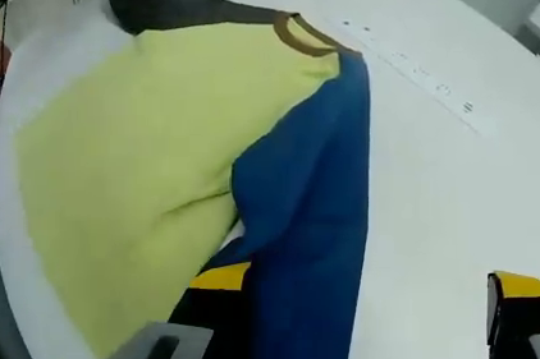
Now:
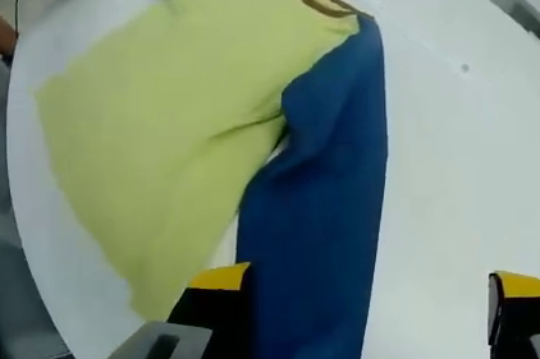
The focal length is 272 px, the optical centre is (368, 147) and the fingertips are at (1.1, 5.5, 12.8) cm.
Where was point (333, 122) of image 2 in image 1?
[303, 184]
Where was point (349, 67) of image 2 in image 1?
[326, 116]
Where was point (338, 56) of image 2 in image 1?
[311, 107]
